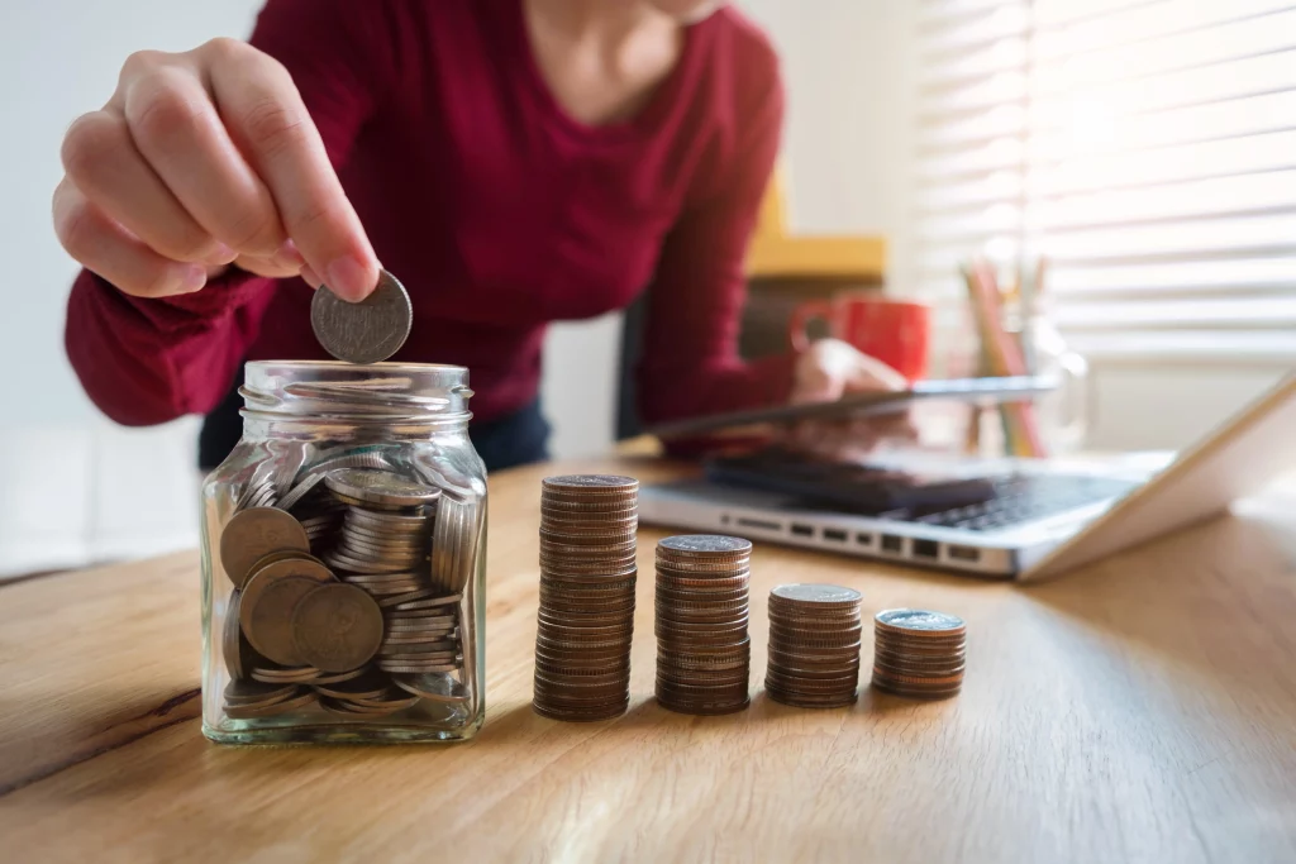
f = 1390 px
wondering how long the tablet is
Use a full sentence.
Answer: Physically, the tablet is about 21.3cm in length.
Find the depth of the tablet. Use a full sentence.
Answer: The tablet has a depth from the camera of 68.9cm.
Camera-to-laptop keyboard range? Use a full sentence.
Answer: The distance from the camera to the laptop keyboard comes out to 70.7cm.
